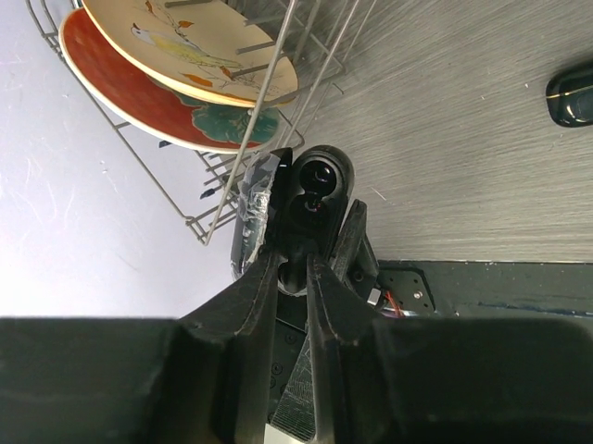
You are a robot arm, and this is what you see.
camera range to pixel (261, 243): 138 mm.
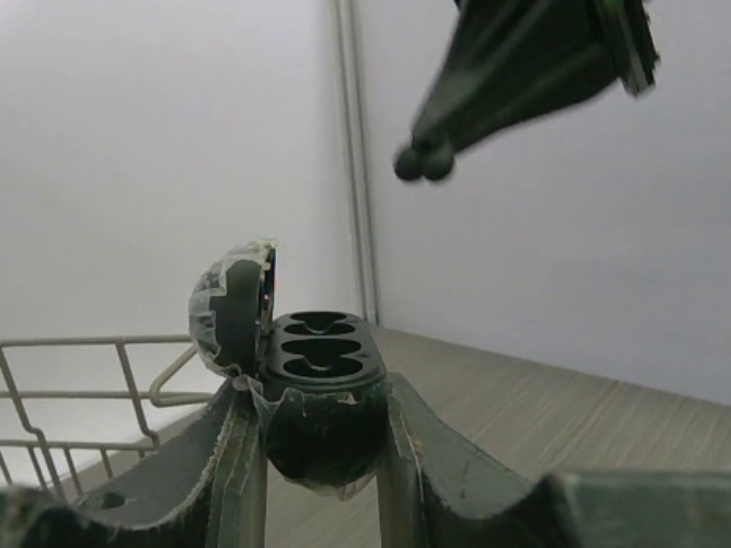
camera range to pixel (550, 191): 795 mm.
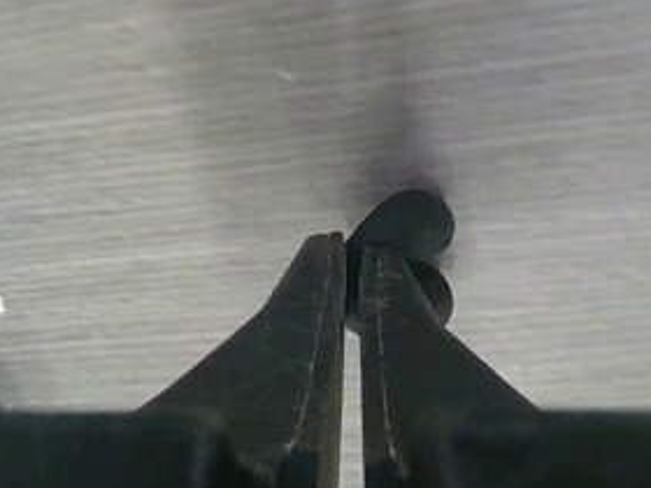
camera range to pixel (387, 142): 151 mm.
